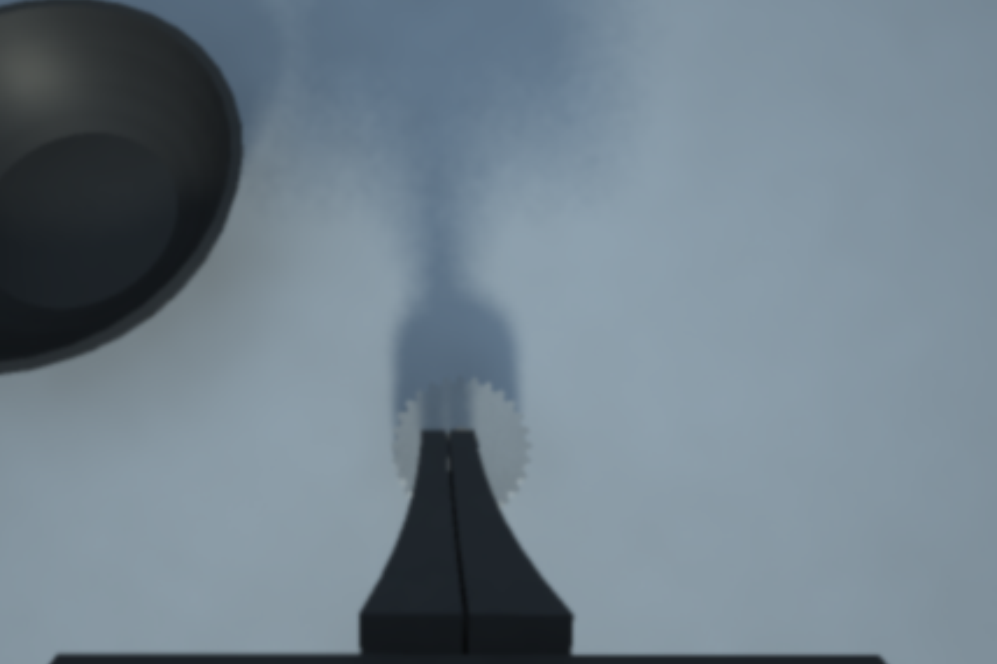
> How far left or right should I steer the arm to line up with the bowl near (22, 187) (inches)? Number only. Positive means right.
-4.8
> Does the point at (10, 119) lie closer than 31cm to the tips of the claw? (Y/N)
Y.
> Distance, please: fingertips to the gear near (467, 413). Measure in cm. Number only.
1.2
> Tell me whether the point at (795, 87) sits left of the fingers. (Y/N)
N.
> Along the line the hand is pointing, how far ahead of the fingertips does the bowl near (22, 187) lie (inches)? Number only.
2.2
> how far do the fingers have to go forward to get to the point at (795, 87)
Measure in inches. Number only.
3.3
